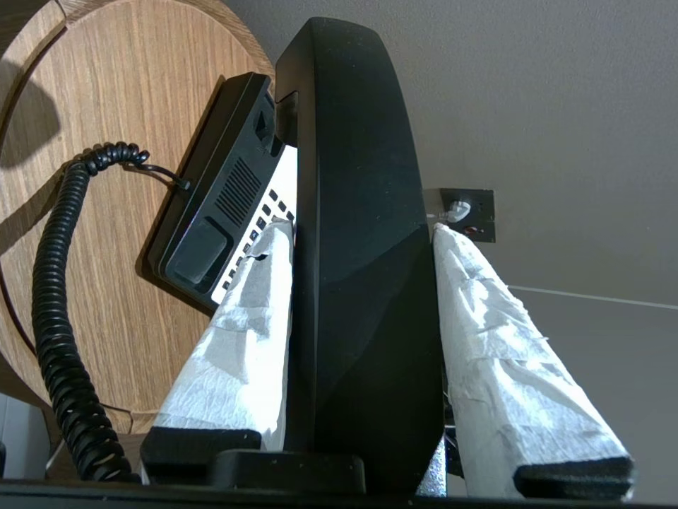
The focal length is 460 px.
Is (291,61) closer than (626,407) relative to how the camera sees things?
Yes

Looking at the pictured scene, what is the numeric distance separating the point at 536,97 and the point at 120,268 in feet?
1.696

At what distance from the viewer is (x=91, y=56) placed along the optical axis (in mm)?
315

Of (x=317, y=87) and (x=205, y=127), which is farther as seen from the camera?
(x=205, y=127)

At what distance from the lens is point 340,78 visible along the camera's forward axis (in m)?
0.137

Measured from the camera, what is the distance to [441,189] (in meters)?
0.793

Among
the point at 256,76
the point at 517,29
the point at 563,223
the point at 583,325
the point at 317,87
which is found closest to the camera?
the point at 317,87

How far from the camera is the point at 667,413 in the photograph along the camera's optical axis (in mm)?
796

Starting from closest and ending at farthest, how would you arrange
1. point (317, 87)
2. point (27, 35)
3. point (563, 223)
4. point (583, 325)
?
point (317, 87) → point (27, 35) → point (563, 223) → point (583, 325)

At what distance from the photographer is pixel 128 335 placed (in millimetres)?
381

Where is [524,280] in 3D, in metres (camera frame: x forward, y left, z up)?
(0.965, -0.384, -0.054)

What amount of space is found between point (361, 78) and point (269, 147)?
312 millimetres

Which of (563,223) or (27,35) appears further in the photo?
(563,223)

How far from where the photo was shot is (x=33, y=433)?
24.27 inches

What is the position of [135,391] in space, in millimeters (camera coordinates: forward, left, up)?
(390, 177, -119)

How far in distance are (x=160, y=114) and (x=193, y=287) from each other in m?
0.150

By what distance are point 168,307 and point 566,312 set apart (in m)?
0.798

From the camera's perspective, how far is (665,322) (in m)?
0.864

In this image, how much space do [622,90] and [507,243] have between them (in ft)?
1.223

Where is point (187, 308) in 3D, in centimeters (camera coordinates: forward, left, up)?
(44.3, 14.9, -5.3)

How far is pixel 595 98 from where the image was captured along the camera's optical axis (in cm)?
55.7

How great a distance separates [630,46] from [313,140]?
0.515 meters

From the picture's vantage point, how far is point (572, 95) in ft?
1.841
